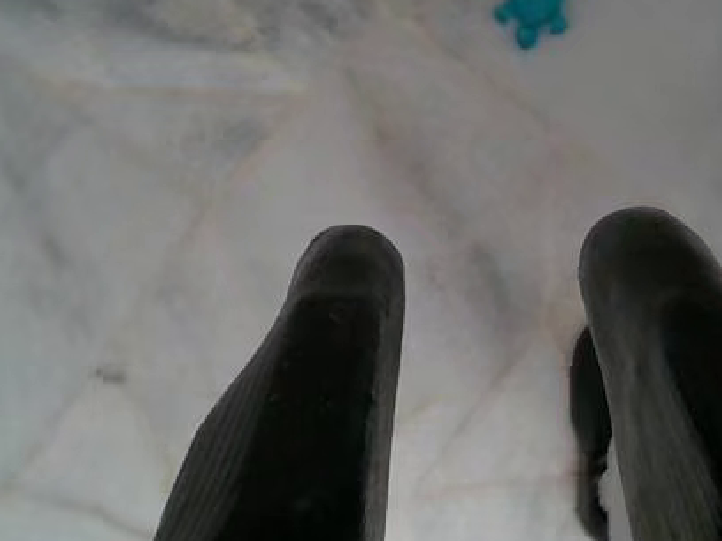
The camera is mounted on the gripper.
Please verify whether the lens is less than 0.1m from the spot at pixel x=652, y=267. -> Yes
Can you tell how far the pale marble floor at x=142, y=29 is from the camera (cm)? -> Seen from the camera, the pale marble floor at x=142, y=29 lies at a depth of 70.7cm.
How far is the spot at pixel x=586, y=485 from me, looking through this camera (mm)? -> The distance between the lens and the spot at pixel x=586, y=485 is 640mm.
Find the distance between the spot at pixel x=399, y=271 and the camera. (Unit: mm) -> The range from the camera to the spot at pixel x=399, y=271 is 95mm.
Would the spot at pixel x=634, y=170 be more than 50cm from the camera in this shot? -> Yes
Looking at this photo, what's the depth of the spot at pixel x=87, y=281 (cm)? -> From the viewpoint of this photo, the spot at pixel x=87, y=281 is 72.2cm away.
